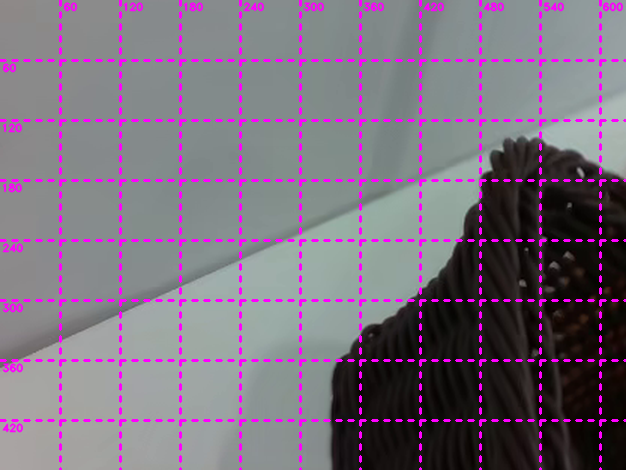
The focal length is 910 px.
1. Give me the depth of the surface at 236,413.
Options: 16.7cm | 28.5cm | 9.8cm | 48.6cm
48.6cm
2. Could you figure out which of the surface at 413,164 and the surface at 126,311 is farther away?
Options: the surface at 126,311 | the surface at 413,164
the surface at 413,164
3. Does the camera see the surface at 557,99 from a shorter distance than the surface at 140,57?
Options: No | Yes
No
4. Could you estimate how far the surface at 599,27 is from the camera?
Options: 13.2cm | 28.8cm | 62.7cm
62.7cm
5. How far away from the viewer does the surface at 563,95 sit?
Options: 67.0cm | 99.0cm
67.0cm
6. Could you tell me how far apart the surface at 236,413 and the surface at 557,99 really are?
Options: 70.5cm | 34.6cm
34.6cm
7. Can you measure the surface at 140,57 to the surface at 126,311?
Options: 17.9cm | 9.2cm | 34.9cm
17.9cm
